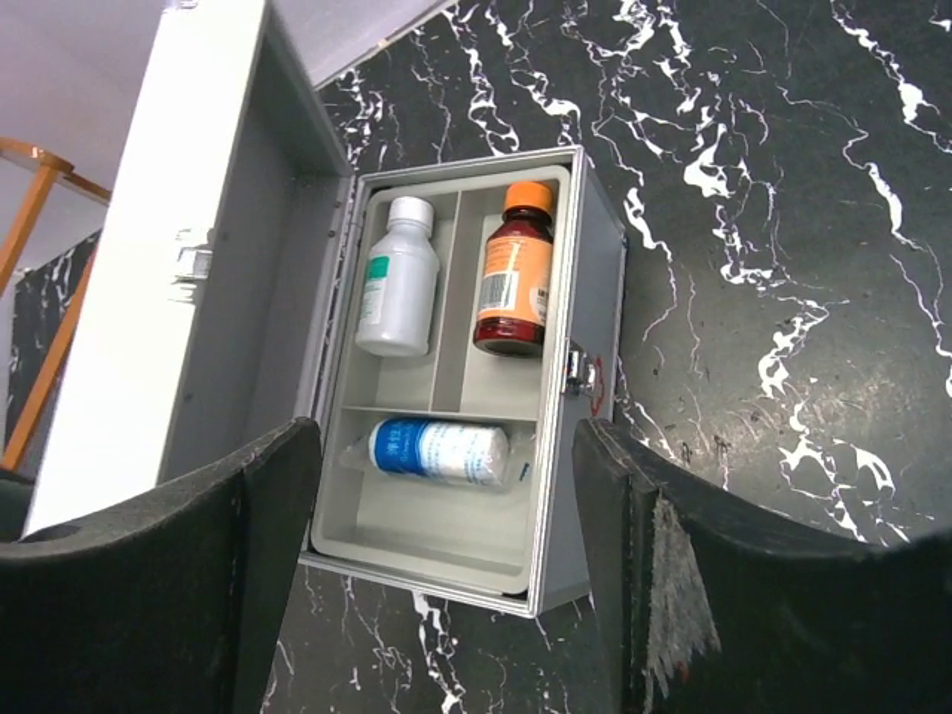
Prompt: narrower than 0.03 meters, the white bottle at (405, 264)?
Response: Nope.

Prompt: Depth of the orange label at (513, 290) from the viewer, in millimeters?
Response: 331 millimeters.

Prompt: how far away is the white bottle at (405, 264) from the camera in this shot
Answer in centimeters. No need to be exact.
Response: 37 centimeters.

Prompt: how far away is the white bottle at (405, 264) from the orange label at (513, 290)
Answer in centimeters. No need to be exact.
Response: 8 centimeters.

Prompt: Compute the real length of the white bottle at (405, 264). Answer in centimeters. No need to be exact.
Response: 10 centimeters.

